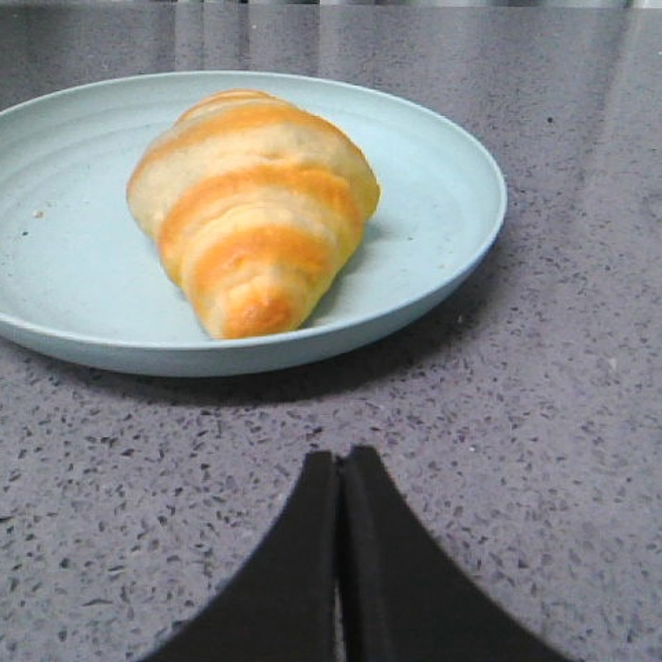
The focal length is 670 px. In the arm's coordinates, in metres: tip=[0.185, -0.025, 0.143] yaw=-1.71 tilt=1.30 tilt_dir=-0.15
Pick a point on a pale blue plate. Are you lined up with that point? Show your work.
Pale blue plate: at (28, 264)
Going straight down, the gripper lands at: (353, 625)
Offset right in the picture ≈ -0.107 m
Offset up in the picture ≈ 0.125 m
Picture right, in the arm's axes = (cos(yaw), sin(yaw)) = (cos(-1.71), sin(-1.71)) = (-0.139, -0.990)
Picture up, in the arm's axes = (-sin(yaw), cos(yaw)) = (0.990, -0.139)
Move = offset right · picture right + offset up · picture up = -0.107 · (-0.139, -0.990) + 0.125 · (0.990, -0.139) = (0.139, 0.089) m
Goal = tip + move = (0.185, -0.025) + (0.139, 0.089) = (0.324, 0.064) m
Distance to move = √(0.139² + 0.089²) = 0.165 m
Lined up (within 0.02 m)? 0.165 ≥ 0.02, so no
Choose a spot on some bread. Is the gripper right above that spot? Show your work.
Bread: at (250, 210)
Going straight down, the gripper lands at: (353, 625)
Offset right in the picture ≈ -0.029 m
Offset up in the picture ≈ 0.122 m
Picture right, in the arm's axes = (cos(yaw), sin(yaw)) = (cos(-1.71), sin(-1.71)) = (-0.139, -0.990)
Picture up, in the arm's axes = (-sin(yaw), cos(yaw)) = (0.990, -0.139)
Move = offset right · picture right + offset up · picture up = -0.029 · (-0.139, -0.990) + 0.122 · (0.990, -0.139) = (0.125, 0.012) m
Goal = tip + move = (0.185, -0.025) + (0.125, 0.012) = (0.310, -0.013) m
Distance to move = √(0.125² + 0.012²) = 0.126 m
Lined up (within 0.02 m)? 0.126 ≥ 0.02, so no
